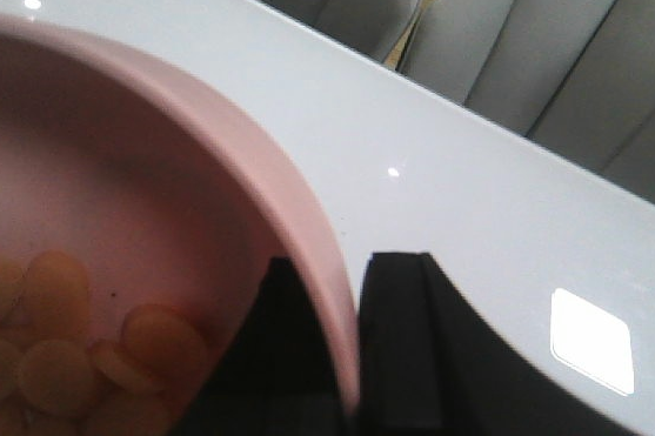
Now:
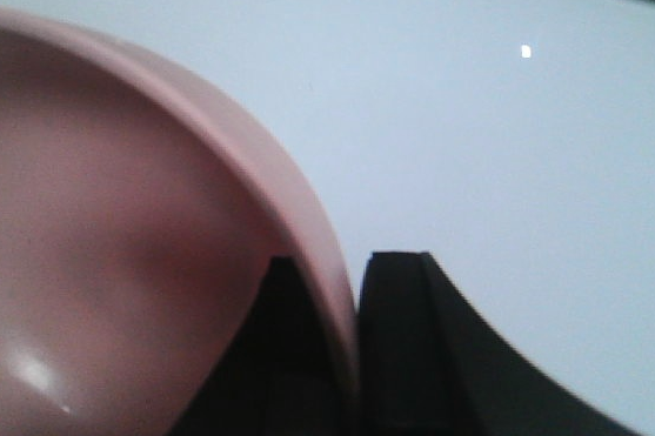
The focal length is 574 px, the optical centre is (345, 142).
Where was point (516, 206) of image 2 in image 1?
hidden
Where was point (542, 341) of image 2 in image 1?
out of view
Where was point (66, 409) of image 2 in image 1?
out of view
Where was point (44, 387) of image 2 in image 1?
out of view
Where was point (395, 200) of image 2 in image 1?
hidden
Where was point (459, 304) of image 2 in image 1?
on the gripper
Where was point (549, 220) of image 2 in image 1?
hidden
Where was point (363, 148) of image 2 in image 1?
hidden
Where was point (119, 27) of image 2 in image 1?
hidden
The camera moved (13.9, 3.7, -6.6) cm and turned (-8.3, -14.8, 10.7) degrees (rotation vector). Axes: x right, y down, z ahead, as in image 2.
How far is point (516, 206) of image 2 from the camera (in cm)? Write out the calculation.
Match in image 1: hidden, so can't triangulate
Depth ≈ 43.9 cm
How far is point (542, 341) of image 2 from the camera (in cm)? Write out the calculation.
Match in image 1: out of view, so can't triangulate
Depth ≈ 37.1 cm
